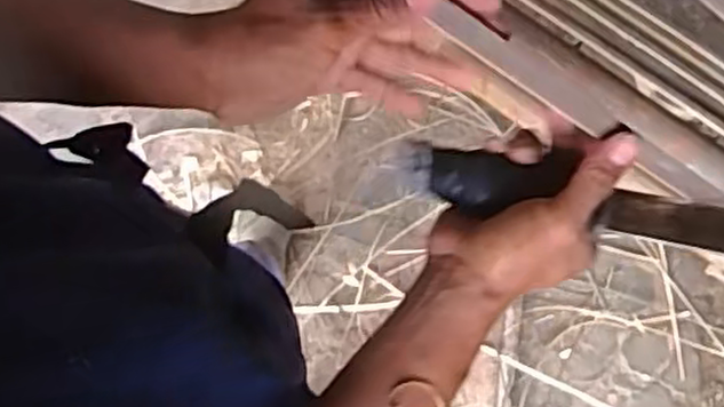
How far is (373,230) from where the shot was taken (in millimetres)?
1345

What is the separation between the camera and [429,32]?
44.2 centimetres

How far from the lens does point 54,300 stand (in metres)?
0.298

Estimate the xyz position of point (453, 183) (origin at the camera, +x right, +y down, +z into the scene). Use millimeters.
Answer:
(56, -11, 496)

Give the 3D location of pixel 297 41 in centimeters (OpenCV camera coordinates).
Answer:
(-2.9, -7.6, 40.0)

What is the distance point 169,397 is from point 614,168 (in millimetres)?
264

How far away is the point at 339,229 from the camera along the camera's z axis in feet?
4.448

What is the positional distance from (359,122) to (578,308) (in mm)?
475

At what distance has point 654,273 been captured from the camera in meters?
1.291

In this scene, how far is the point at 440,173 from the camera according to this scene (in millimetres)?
501

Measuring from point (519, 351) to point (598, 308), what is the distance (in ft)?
0.489

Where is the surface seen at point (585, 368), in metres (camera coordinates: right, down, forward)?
(0.347, 0.256, 1.257)

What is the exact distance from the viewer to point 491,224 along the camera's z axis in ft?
1.515

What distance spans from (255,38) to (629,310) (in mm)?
1032

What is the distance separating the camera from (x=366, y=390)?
44.3 cm

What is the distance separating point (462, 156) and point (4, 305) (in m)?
0.295

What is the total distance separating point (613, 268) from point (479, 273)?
35.89 inches

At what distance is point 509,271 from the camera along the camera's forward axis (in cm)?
44.9
